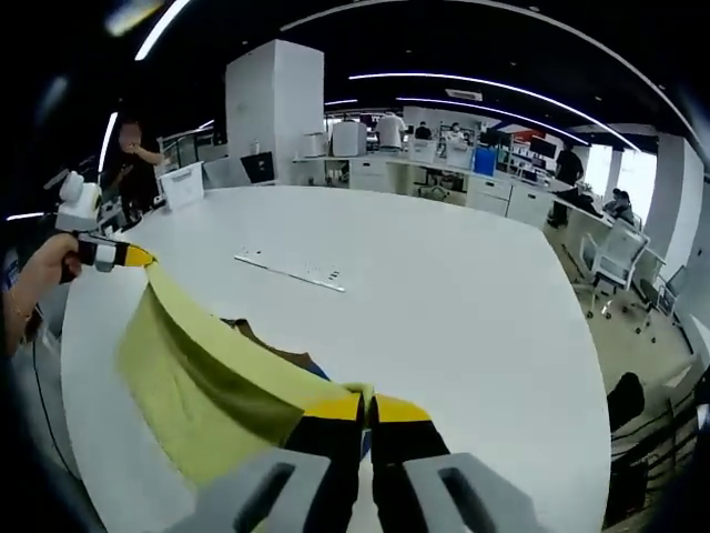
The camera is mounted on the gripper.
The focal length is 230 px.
Along the optical axis, what's the offset from point (x=226, y=106) to point (x=430, y=113)?
a) 2.8 m
b) 5.7 m
Answer: a
How do point (x=282, y=174) and point (x=466, y=169) compare, which is closer to the camera?
a) point (x=282, y=174)
b) point (x=466, y=169)
Answer: b
Is it point (x=423, y=423) or point (x=270, y=117) that's closer to the camera?
a) point (x=423, y=423)
b) point (x=270, y=117)
Answer: a
How far off is point (x=382, y=328) from whoever took this picture?
a) 0.5 m
b) 0.3 m
Answer: b
How far from point (x=226, y=106) is point (x=423, y=423)?
a) 5.7 m
b) 3.5 m
Answer: b
